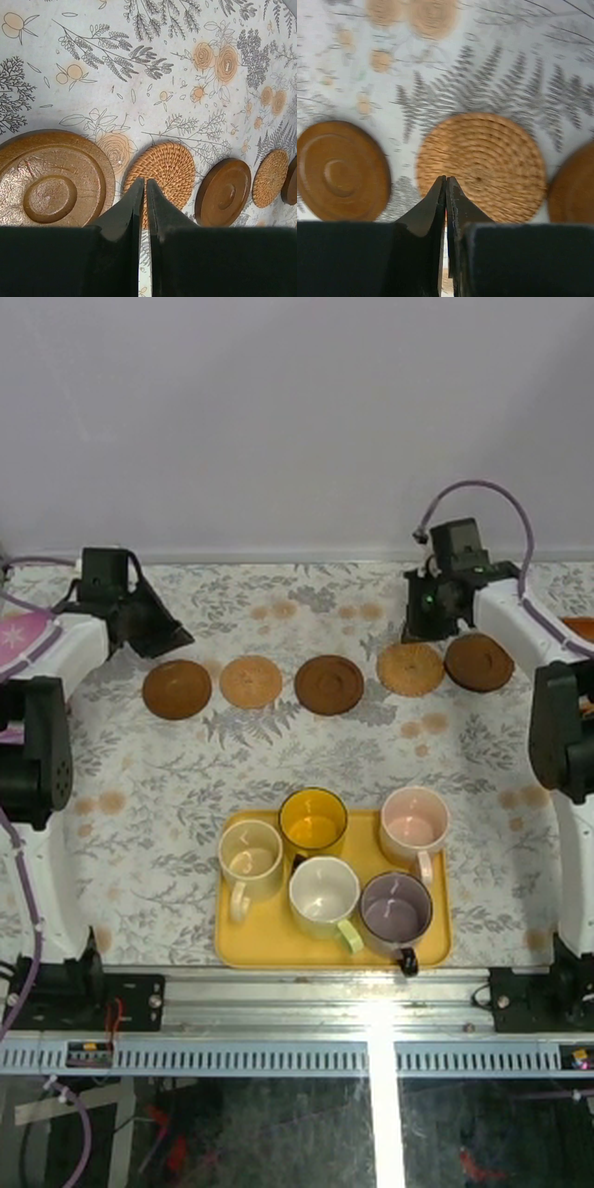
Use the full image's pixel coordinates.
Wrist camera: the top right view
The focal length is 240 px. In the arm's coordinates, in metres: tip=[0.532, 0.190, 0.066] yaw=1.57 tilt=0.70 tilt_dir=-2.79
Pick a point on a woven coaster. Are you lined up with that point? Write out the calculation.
Woven coaster: at (482, 166)
Where the gripper would land if lowered straight down: (464, 161)
Error right in the picture: about 0.015 m
Error up in the picture: about -0.003 m
Picture right, in the arm's axes = (cos(yaw), sin(yaw)) = (cos(1.57), sin(1.57)) = (0.001, 1.000)
Picture up, in the arm's axes = (-sin(yaw), cos(yaw)) = (-1.000, 0.001)
Move = error right * picture right + error up * picture up = 0.015 * (0.001, 1.000) + (-0.003) * (-1.000, 0.001) = (0.003, 0.015) m
Target = tip + move = (0.532, 0.190) + (0.003, 0.015) = (0.535, 0.205) m
Length of the move = sqrt(0.003^2 + 0.015^2) = 0.015 m
Lined up (within 0.02 m)? 0.015 < 0.02, so yes
